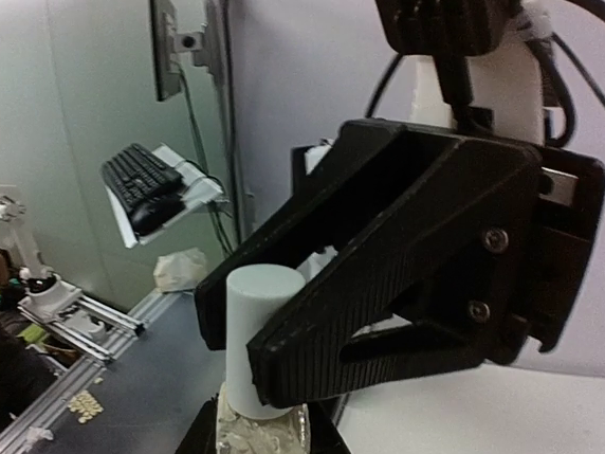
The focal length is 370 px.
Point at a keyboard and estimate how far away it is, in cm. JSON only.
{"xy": [141, 180], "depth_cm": 77.1}
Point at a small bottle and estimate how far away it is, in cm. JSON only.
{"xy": [261, 439], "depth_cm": 6.8}
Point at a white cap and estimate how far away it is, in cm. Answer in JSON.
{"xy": [258, 289], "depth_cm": 6.6}
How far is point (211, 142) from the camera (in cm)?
78.0
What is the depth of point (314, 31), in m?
0.56
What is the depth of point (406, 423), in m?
0.57
